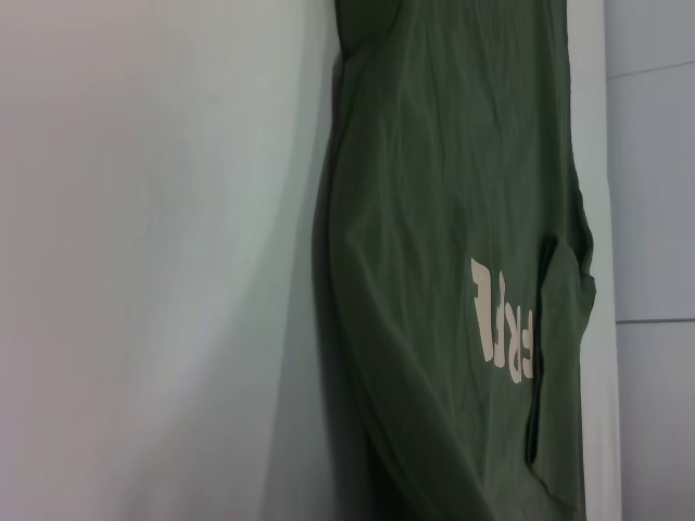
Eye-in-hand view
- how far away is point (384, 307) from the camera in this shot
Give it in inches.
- approximately 8.3 inches
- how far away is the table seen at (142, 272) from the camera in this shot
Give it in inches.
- approximately 5.6 inches
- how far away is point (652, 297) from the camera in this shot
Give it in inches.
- approximately 35.6 inches
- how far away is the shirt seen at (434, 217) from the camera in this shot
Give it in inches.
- approximately 11.2 inches
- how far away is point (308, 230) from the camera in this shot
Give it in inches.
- approximately 8.1 inches
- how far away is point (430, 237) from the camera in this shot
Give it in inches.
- approximately 11.0 inches
